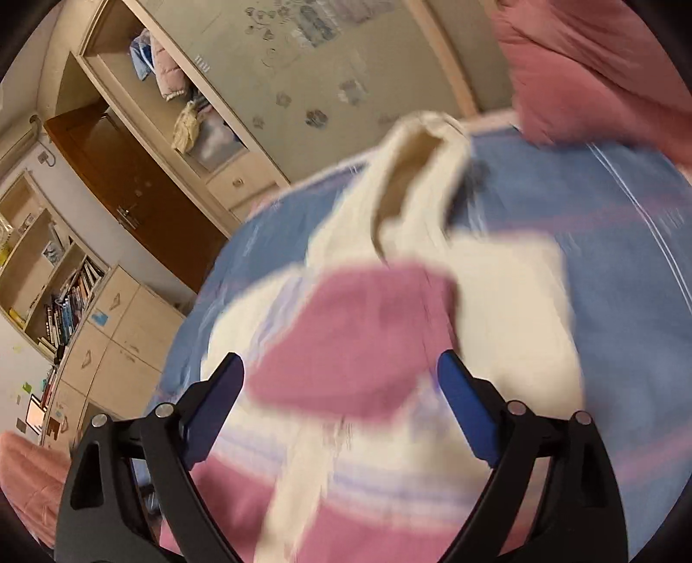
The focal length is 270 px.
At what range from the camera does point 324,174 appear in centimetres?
80.6

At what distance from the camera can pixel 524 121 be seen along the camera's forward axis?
0.40m

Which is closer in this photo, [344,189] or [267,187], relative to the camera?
[344,189]

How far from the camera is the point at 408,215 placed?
1.204ft

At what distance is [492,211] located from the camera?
14.37 inches

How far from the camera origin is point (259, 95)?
0.75 meters

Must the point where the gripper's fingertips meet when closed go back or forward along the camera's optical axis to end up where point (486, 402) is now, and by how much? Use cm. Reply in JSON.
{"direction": "back", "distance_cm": 5.5}

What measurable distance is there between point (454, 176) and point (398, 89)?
1.776ft

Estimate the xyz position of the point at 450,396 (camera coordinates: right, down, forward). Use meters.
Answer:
(0.044, 0.046, 0.098)

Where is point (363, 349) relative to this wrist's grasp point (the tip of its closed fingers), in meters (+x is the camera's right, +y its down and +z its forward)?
(0.017, 0.020, 0.101)

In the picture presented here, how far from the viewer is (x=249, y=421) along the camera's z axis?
1.053 feet

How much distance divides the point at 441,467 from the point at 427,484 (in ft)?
0.07

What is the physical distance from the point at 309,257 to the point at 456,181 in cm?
26.2

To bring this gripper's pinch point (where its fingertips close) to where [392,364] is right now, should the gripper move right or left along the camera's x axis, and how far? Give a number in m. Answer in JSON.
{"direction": "right", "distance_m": 0.039}

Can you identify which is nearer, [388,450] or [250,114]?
[388,450]

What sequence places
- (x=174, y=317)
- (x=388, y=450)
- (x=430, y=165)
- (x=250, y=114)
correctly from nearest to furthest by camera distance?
(x=388, y=450)
(x=430, y=165)
(x=250, y=114)
(x=174, y=317)

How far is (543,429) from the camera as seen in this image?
56mm

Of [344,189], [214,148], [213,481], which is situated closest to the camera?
[213,481]

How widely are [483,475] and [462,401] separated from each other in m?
0.14

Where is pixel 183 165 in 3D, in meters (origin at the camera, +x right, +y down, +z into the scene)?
(-0.855, -0.636, 1.140)

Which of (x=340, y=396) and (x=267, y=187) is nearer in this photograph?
(x=340, y=396)

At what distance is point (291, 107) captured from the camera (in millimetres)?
781

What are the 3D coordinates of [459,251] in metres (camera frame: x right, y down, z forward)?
(0.141, -0.040, 0.304)

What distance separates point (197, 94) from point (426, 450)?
140.8 cm

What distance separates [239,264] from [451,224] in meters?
0.56

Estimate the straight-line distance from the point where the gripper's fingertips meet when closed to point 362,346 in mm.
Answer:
105

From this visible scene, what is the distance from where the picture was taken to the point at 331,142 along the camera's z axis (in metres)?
0.87
